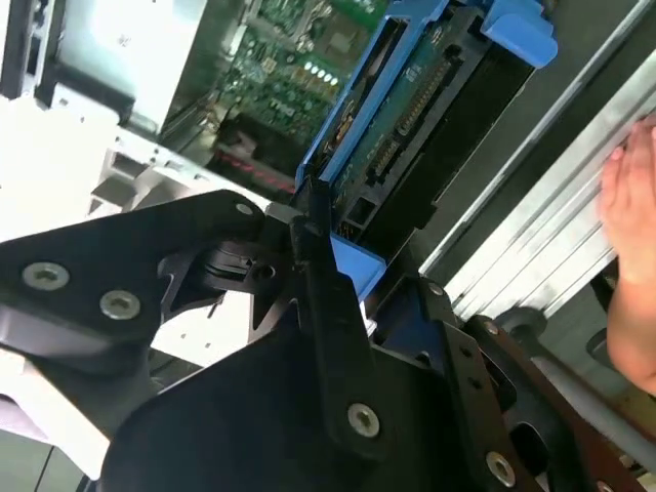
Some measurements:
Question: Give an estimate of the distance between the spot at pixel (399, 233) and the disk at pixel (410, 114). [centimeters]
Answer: 4 cm.

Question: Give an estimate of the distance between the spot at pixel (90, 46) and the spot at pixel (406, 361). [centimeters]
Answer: 30 cm.

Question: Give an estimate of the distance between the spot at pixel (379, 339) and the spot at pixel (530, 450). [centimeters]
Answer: 5 cm.

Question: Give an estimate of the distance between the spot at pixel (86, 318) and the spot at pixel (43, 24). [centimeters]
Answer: 28 cm.

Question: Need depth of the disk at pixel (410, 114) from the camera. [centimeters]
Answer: 11 cm.

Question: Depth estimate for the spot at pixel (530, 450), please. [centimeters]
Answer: 9 cm.

